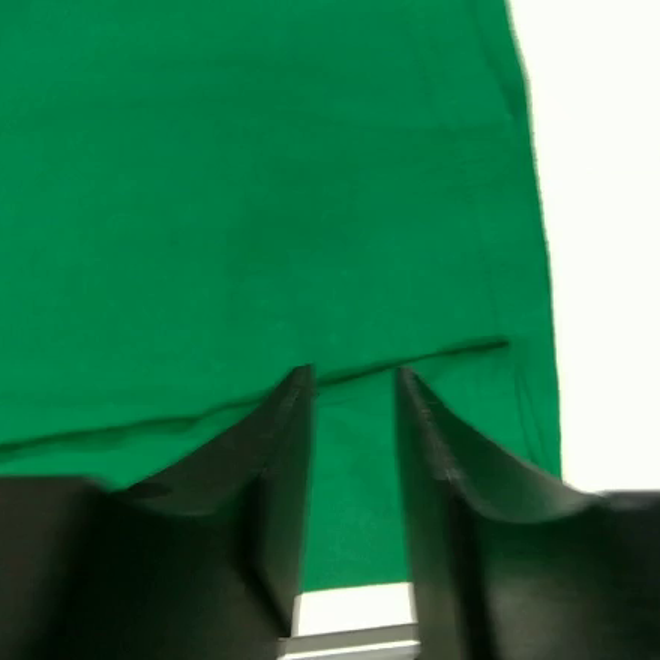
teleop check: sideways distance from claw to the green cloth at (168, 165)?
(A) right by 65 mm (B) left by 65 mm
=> (B)
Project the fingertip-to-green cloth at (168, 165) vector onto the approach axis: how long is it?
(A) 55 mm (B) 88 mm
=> (B)
